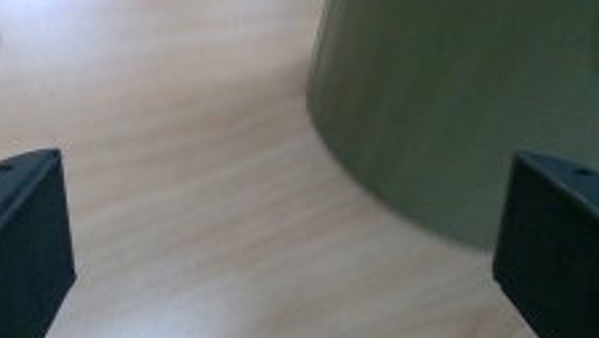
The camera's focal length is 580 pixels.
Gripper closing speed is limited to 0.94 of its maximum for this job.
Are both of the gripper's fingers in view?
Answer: Yes, one on each side.
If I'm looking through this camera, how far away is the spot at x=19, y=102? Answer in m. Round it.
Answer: about 0.24m
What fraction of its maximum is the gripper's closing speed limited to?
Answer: 0.94 of maximum
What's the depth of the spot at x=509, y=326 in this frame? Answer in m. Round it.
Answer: about 0.22m
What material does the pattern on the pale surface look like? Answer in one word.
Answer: Wood
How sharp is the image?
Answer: The image is soft and blurry overall.
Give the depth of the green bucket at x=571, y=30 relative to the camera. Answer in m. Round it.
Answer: about 0.17m
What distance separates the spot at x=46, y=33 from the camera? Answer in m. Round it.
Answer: about 0.27m
